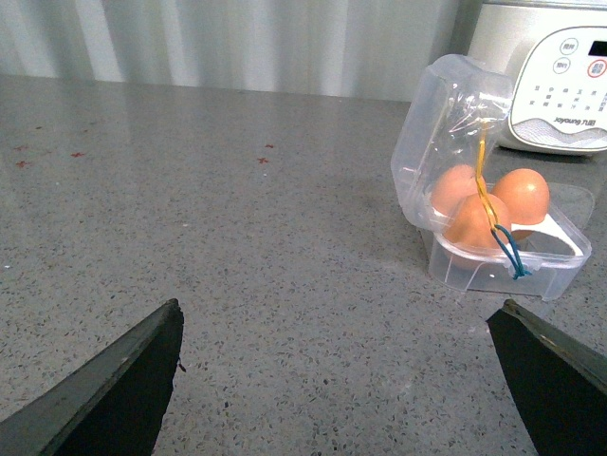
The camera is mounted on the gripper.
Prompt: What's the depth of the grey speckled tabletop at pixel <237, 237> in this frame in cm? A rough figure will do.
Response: 30 cm.

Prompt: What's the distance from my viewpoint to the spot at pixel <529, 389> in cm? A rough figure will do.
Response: 9 cm.

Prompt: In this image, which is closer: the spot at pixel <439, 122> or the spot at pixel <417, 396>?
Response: The spot at pixel <417, 396>.

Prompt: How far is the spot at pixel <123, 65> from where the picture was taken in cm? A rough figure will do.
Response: 72 cm.

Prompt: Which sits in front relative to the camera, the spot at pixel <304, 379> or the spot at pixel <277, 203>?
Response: The spot at pixel <304, 379>.

